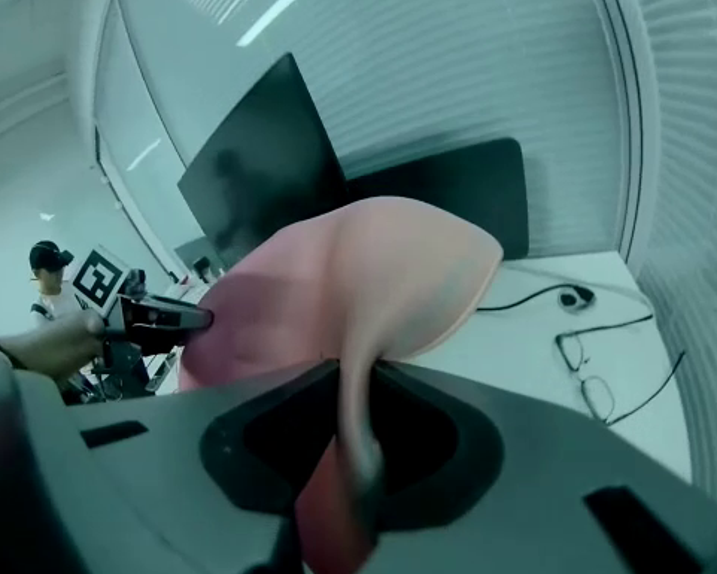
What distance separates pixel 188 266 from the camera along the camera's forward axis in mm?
1367

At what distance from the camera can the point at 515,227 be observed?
345mm

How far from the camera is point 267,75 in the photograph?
208 millimetres

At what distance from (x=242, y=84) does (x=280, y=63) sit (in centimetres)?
33.6

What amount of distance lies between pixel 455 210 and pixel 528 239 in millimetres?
147

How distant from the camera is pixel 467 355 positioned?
0.326 metres

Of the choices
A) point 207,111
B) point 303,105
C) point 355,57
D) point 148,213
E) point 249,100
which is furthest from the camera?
point 148,213

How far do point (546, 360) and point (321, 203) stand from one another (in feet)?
1.297

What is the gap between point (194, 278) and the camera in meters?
1.378

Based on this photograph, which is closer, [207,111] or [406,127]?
[406,127]

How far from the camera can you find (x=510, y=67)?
20.3 centimetres

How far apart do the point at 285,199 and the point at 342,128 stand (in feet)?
0.652

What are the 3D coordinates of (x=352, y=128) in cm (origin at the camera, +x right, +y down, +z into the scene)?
(-1.1, -31.1, 38.0)

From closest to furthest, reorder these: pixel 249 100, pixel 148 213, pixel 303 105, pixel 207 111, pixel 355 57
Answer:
pixel 303 105 → pixel 249 100 → pixel 355 57 → pixel 207 111 → pixel 148 213

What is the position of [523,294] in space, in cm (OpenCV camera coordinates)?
(29.2, 2.0, 35.2)

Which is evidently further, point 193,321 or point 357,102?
point 357,102

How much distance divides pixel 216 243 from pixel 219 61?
52.8 centimetres

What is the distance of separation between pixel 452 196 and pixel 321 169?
0.755ft

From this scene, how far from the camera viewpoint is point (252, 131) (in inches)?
11.14

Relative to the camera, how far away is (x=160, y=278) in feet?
6.359

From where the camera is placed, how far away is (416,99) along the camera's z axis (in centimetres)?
29.7

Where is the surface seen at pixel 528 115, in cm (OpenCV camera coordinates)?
(27.1, -25.7, 24.1)
